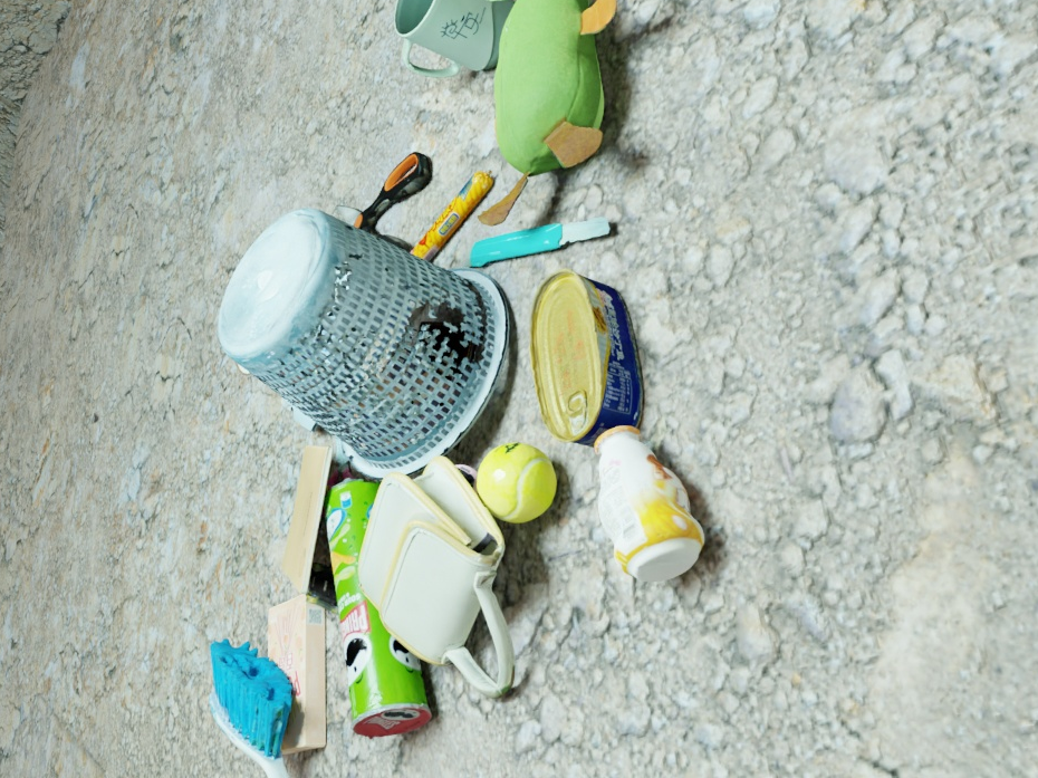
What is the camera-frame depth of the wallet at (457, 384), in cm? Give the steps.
Opposite edges: (425, 304), (434, 445)
Physical span parallel to the image plane ≈ 13.8 cm
Apparent span = √((434 − 425)² + (445 − 304)²) = 141 px
Focal length ≈ 1020 px
Depth = focal length × physical span ÷ apparent span = 1020 × 13.8 ÷ 141 = 99.8 cm
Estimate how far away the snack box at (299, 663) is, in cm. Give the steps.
Opposite edges: (294, 597), (302, 752)
Physical span parallel to the image plane ≈ 16.5 cm
Apparent span = √((302 − 294)² + (752 − 597)²) = 155 px
Depth = focal length × physical span ÷ apparent span = 1020 × 16.5 ÷ 155 = 108.6 cm
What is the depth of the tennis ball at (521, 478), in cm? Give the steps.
Opposite edges: (475, 482), (557, 482)
Physical span parallel to the image plane ≈ 6.7 cm
Apparent span = 557 − 475 = 82 px
Depth = focal length × physical span ÷ apparent span = 1020 × 6.7 ÷ 82 = 83.3 cm
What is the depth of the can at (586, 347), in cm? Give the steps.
Opposite edges: (567, 271), (592, 445)
Physical span parallel to the image plane ≈ 13.9 cm
Apparent span = √((592 − 567)² + (445 − 271)²) = 176 px
Depth = focal length × physical span ÷ apparent span = 1020 × 13.9 ÷ 176 = 80.6 cm
